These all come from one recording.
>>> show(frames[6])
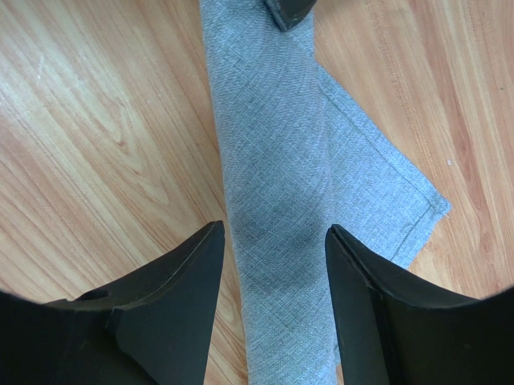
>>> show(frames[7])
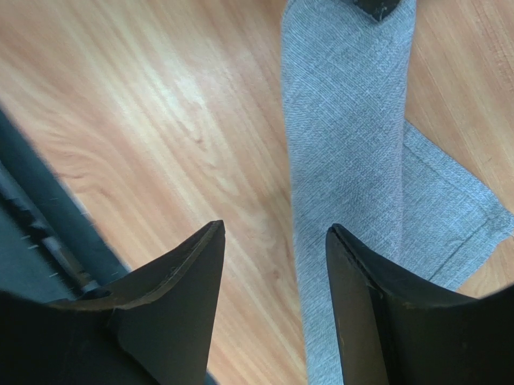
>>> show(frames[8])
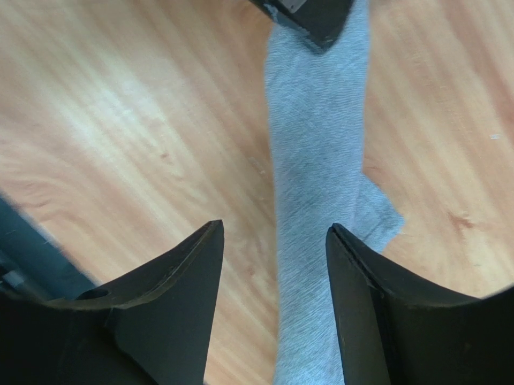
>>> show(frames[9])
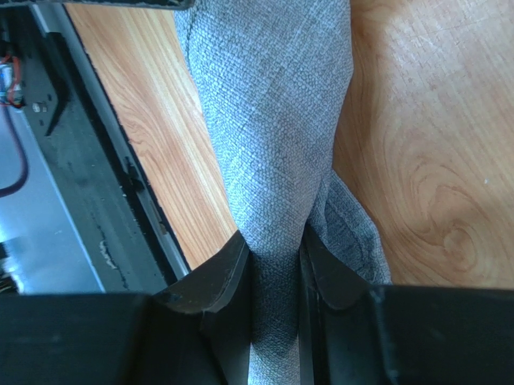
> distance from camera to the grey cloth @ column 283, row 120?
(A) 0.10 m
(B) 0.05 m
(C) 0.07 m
A
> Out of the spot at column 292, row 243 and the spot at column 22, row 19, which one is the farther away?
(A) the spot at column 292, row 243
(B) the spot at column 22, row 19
B
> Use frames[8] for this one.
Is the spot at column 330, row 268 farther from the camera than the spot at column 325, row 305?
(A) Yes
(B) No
B
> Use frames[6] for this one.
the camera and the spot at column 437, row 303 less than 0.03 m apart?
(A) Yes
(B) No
B
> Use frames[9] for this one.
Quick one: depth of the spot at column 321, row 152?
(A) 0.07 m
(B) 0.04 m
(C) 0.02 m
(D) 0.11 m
D
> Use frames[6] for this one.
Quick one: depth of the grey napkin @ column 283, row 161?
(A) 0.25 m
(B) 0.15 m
B
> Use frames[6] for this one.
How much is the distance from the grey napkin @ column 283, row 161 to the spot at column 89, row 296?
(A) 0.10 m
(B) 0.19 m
A
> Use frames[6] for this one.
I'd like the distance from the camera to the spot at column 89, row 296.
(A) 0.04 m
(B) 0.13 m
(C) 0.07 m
C
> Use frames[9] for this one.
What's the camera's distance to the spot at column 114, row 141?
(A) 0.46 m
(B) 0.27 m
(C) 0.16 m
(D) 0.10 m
B
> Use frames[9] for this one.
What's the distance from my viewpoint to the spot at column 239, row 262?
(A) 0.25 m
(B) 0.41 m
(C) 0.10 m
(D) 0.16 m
C
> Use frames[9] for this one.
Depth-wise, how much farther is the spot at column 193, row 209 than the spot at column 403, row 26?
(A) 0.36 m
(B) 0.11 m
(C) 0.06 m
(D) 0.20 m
B
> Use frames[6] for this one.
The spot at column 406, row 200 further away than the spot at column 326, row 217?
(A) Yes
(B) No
A
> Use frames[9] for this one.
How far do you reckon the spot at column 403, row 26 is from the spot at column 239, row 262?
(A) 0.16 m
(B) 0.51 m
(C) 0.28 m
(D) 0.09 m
D
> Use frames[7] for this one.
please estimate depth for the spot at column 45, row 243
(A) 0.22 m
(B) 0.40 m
A
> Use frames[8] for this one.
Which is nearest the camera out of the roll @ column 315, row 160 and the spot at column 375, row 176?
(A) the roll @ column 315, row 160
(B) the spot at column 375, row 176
A
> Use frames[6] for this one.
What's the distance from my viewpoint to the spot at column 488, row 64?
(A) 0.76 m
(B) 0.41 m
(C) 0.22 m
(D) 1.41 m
C
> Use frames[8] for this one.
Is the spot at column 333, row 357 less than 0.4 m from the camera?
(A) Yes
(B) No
A
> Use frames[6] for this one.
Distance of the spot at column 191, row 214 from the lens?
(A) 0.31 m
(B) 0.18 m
B
